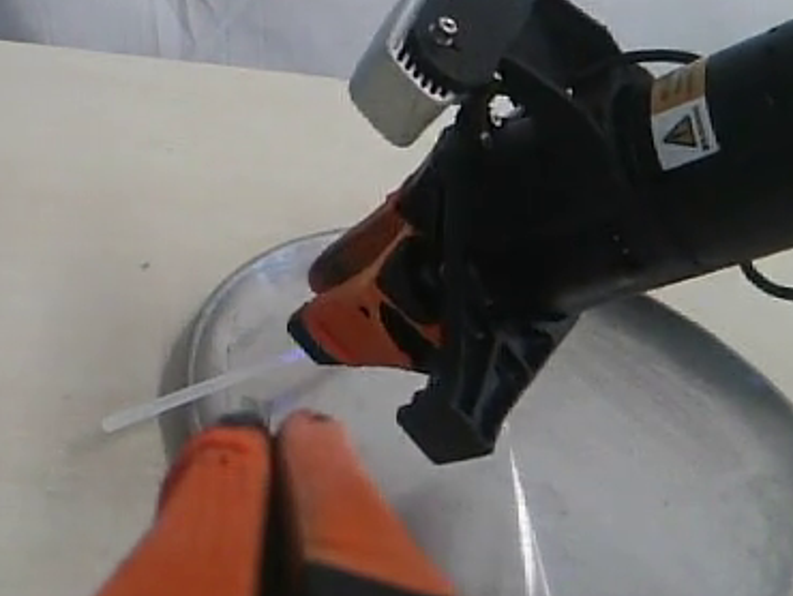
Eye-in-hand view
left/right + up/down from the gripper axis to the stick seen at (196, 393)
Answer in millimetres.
28 millimetres left, 129 millimetres down.
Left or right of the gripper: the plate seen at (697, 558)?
Right.
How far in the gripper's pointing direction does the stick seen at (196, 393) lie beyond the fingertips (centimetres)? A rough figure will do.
Around 24 centimetres.
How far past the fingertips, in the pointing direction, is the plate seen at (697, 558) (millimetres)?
Around 212 millimetres.
